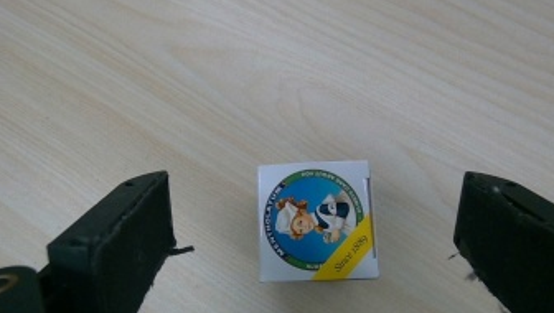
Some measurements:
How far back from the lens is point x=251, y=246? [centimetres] 19.7
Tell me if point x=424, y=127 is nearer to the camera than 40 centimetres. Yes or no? Yes.
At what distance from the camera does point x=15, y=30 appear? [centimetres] 24.3
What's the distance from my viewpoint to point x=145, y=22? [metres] 0.238
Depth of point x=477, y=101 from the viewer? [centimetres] 21.1
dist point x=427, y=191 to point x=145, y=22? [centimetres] 20.5
